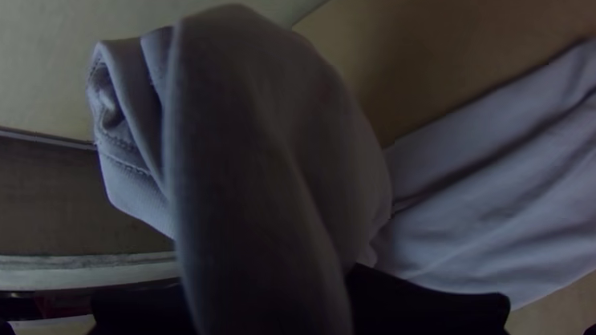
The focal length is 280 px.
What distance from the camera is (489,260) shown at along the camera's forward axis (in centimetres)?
19.5

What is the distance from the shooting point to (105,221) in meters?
0.440

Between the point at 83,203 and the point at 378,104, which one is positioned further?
the point at 83,203

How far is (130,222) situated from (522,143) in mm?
633

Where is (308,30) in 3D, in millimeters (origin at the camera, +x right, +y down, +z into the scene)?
(14, -186, 343)

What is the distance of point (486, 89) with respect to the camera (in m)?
0.213

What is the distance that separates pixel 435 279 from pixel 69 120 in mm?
564

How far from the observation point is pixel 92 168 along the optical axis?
1.444 ft

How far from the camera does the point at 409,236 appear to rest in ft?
0.778

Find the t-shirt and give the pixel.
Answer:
(269,147)

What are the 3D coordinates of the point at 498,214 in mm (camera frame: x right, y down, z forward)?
(174, 38, 193)

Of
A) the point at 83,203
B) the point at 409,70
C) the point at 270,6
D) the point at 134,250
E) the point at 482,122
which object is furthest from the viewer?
the point at 134,250

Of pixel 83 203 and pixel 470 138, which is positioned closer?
pixel 470 138

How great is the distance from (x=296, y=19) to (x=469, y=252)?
14.34 inches

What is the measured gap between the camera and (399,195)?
0.819ft

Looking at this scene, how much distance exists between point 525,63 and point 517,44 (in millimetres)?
24

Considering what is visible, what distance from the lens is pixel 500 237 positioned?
0.191 metres

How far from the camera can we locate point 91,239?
1.323 ft
